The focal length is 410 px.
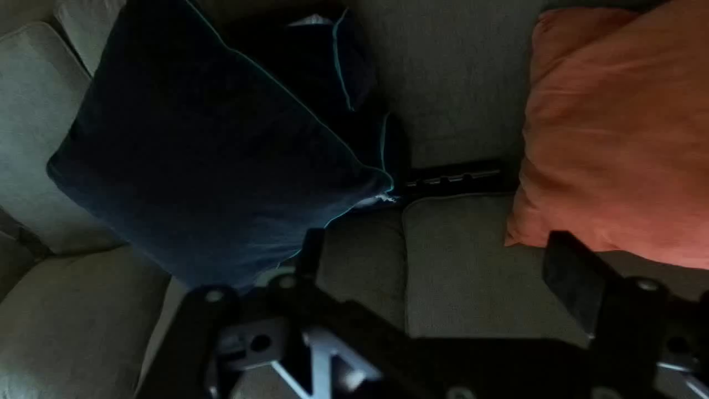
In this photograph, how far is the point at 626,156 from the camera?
1.476ft

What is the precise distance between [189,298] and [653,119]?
0.500 metres

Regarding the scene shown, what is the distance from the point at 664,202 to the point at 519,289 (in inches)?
9.01

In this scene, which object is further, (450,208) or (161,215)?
(450,208)

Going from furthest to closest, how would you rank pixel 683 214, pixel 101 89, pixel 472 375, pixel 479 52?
pixel 479 52
pixel 101 89
pixel 683 214
pixel 472 375

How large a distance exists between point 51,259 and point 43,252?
0.049 metres

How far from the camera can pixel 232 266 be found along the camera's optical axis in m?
0.623

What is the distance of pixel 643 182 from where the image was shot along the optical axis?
438 millimetres

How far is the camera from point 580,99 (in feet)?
1.661

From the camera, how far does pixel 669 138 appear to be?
0.422 meters

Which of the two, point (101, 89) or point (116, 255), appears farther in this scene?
point (116, 255)

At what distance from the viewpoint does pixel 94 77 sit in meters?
0.564

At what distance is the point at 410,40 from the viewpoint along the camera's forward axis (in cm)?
67.3

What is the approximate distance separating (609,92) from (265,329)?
514 mm

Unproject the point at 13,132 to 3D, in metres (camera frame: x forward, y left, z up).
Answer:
(0.954, 0.806, 0.161)

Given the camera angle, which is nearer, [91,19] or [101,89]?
[101,89]

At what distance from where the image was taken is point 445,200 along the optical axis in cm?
78.1

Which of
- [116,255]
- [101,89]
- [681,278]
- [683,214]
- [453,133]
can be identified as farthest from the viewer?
[116,255]

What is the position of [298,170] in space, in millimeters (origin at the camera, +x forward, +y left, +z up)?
(543, 78, 41)

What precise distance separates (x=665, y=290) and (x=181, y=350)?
127mm

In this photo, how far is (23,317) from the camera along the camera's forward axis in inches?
42.04

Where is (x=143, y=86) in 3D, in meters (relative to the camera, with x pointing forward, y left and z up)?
(0.534, 0.281, 0.150)

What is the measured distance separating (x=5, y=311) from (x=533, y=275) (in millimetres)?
1340
